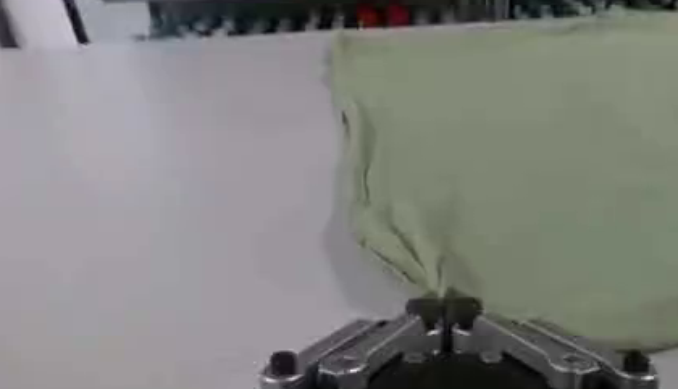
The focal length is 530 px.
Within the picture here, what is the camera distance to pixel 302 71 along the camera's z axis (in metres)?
0.54

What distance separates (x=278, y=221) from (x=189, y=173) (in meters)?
0.10

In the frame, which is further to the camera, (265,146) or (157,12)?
(157,12)

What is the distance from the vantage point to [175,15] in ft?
5.21

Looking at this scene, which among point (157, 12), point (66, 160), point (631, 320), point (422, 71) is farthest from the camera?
point (157, 12)

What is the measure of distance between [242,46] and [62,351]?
42.5 cm

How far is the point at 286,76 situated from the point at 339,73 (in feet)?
0.18

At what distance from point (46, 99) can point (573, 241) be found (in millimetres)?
489

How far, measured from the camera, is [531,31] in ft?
1.93

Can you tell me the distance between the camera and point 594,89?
1.468 feet

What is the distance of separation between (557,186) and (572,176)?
1.6 centimetres

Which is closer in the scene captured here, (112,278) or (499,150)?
(112,278)

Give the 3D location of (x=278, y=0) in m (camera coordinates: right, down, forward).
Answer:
(-0.167, -0.548, 1.519)

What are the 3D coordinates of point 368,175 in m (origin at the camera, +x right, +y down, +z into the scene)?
(0.022, -0.014, 0.368)

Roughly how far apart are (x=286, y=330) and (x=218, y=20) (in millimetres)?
1367

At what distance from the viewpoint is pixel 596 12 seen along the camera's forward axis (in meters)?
1.32

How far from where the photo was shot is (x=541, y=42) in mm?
556

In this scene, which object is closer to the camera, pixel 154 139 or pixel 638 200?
pixel 638 200

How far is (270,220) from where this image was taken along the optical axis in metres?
0.34

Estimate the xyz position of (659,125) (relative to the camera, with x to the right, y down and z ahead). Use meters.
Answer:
(0.252, -0.054, 0.387)

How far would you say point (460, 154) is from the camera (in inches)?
14.96

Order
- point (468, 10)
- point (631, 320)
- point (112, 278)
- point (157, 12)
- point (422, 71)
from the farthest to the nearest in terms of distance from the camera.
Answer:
point (157, 12), point (468, 10), point (422, 71), point (112, 278), point (631, 320)

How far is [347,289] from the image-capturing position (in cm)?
28.3
